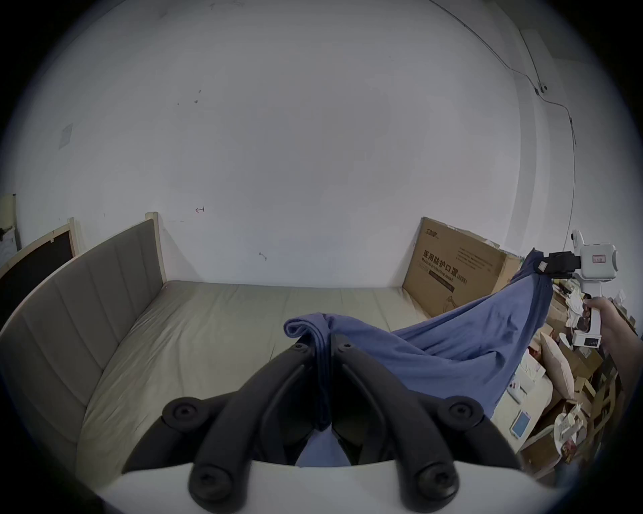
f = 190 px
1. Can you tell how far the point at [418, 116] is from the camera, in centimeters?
81.5 centimeters
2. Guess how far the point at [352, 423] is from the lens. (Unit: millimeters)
66 millimeters
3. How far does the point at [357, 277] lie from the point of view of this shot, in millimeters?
1136 millimeters
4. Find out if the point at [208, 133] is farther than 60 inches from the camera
no
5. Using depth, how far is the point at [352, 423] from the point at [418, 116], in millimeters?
1294 millimeters
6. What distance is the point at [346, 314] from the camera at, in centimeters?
88.1 centimeters
